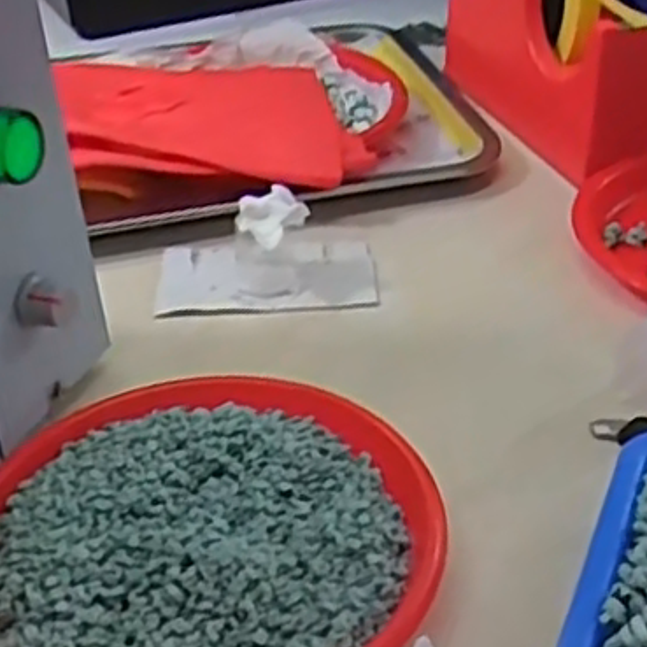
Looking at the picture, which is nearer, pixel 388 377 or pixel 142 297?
pixel 388 377

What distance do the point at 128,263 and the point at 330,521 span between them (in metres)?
0.250

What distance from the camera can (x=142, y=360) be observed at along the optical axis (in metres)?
0.522

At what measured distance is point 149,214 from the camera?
0.620m

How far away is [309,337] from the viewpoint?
531mm

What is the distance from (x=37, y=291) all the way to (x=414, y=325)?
0.187 m

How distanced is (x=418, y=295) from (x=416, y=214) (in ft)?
0.264

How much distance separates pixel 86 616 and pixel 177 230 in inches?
11.14

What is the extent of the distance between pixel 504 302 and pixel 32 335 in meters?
0.233

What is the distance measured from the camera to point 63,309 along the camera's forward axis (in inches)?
17.52

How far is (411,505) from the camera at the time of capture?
1.337 feet

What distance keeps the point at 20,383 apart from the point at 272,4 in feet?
2.219

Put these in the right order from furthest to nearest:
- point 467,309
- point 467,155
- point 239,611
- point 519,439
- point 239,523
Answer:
1. point 467,155
2. point 467,309
3. point 519,439
4. point 239,523
5. point 239,611

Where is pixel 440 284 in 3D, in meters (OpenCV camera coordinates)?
(0.063, -0.021, 0.557)

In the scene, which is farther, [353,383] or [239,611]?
[353,383]

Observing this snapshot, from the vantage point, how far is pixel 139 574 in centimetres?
38.9

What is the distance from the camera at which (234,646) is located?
363 millimetres

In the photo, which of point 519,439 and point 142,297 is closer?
point 519,439

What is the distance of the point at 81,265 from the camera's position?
476mm

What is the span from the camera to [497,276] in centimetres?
55.8

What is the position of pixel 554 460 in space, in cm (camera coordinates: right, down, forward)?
(10.1, 6.0, 45.0)

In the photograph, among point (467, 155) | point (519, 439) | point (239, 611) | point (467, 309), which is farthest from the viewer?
point (467, 155)

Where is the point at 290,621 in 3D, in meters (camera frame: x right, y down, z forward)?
(-0.011, 0.104, 0.365)
